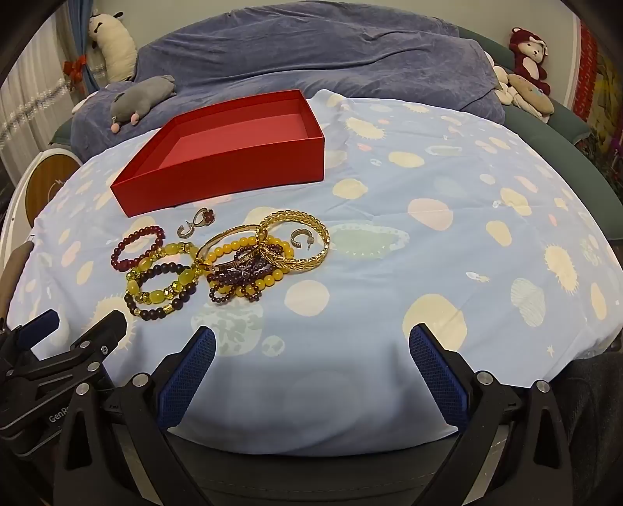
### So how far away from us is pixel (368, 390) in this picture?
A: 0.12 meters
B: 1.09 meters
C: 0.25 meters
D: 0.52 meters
A

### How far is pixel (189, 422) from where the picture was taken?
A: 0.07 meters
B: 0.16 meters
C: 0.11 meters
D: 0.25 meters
C

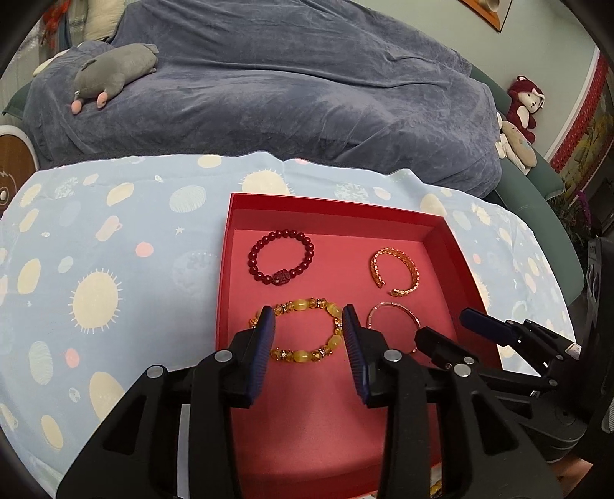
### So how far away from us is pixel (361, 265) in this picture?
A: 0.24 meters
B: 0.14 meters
A

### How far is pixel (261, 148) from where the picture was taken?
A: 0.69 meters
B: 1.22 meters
A

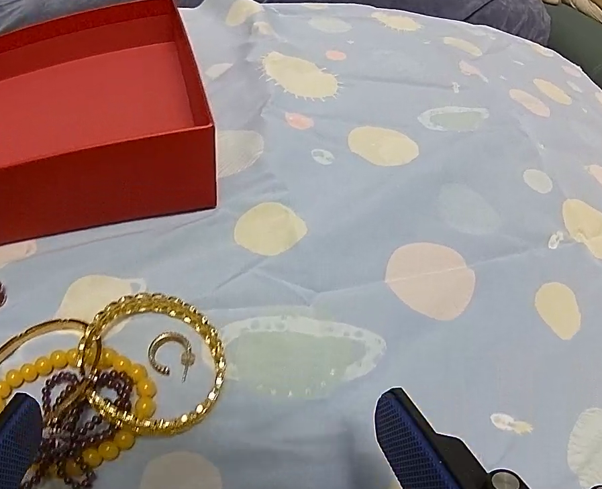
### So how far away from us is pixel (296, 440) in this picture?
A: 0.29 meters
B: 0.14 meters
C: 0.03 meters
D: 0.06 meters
B

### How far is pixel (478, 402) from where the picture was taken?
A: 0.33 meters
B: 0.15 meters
B

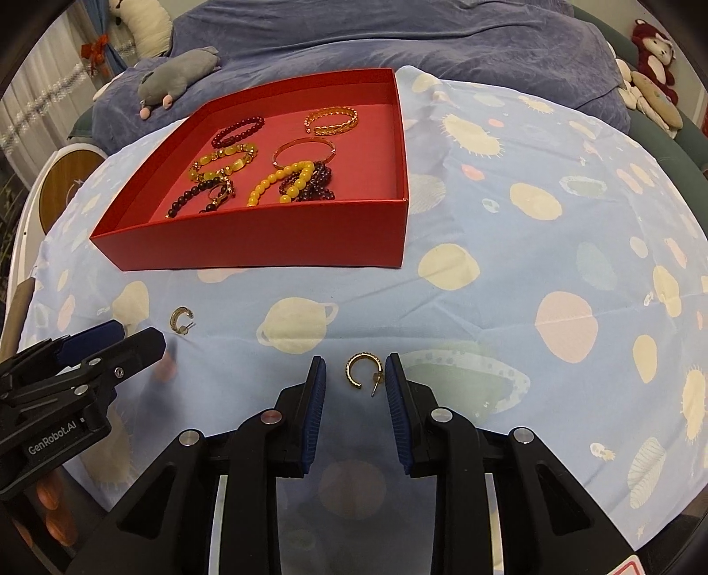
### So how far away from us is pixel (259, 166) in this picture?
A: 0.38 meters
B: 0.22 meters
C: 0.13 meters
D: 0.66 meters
B

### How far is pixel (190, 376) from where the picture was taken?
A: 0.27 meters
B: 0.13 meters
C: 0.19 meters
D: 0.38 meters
B

